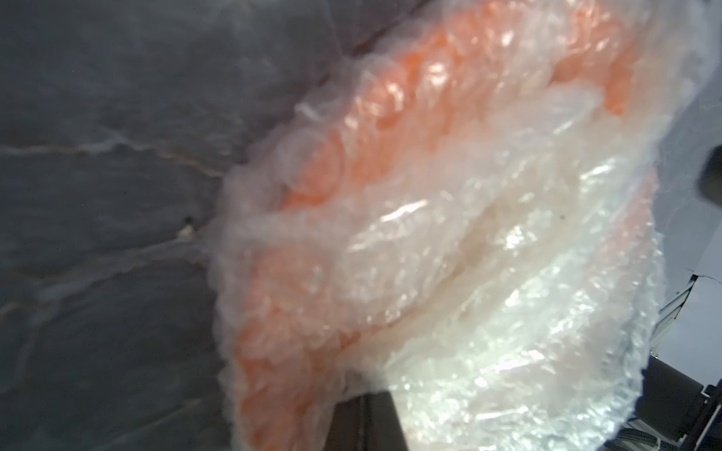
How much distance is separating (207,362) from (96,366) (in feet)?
0.068

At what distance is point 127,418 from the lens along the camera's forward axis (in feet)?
0.222

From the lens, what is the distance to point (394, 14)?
0.065 metres

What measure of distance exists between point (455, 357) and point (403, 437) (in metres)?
0.030

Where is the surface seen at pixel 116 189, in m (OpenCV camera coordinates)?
(-0.041, -0.006, 0.052)

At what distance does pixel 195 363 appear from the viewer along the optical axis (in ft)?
0.236

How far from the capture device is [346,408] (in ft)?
0.257

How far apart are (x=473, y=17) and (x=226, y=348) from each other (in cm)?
8.6

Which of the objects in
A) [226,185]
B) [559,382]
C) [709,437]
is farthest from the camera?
[709,437]

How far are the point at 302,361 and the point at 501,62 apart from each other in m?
0.076

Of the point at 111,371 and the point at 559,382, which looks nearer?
the point at 111,371

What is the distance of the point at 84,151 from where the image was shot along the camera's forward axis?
4.8cm

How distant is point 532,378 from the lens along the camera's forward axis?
0.110m

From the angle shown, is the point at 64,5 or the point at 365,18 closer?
the point at 64,5

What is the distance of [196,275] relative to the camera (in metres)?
0.065

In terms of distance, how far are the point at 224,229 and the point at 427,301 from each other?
5.3cm

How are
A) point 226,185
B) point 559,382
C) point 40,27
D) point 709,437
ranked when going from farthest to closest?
point 709,437 → point 559,382 → point 226,185 → point 40,27

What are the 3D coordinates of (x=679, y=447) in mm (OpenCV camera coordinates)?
(296, 193, 311)

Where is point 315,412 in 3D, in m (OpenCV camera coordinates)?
(-0.012, 0.044, 0.082)

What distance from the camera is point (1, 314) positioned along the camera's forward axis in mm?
49

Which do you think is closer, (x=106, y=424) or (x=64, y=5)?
(x=64, y=5)

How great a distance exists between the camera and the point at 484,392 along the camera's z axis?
104 millimetres

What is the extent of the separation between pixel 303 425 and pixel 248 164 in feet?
0.208
